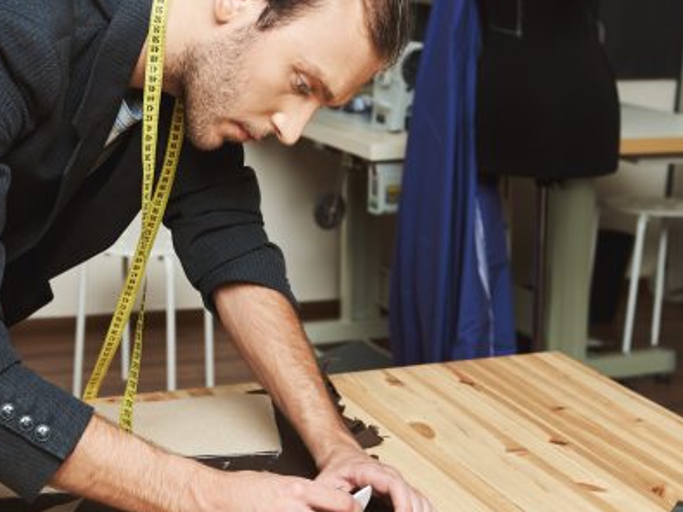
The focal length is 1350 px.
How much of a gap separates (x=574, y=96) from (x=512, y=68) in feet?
0.56

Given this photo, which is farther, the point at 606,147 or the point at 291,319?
the point at 606,147

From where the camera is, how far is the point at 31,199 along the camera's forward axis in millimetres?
1487

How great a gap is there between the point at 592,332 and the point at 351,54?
3563 millimetres

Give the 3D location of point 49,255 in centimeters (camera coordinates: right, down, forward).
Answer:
(-36, 0, 164)

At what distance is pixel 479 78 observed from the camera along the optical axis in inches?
135

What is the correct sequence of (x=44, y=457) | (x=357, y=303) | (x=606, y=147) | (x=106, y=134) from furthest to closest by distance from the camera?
1. (x=357, y=303)
2. (x=606, y=147)
3. (x=106, y=134)
4. (x=44, y=457)

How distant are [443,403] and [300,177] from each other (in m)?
3.06

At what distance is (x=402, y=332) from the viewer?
12.0ft

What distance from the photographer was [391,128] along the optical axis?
12.4 ft

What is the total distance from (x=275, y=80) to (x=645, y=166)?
4086 millimetres

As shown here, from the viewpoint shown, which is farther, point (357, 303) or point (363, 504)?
point (357, 303)

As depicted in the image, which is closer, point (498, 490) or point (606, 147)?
point (498, 490)

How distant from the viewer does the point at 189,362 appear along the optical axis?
424cm

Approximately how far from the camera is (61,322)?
451 cm

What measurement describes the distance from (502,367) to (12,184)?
0.75 meters

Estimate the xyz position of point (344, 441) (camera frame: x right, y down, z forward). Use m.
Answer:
(0.00, 0.20, 1.46)

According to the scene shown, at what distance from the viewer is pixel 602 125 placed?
347cm

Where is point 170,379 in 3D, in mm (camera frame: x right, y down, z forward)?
(-446, 321, 3501)

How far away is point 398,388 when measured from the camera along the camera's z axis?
1757 mm

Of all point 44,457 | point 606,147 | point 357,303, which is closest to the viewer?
point 44,457

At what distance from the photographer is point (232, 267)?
165 centimetres

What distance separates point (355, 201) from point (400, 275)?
781mm
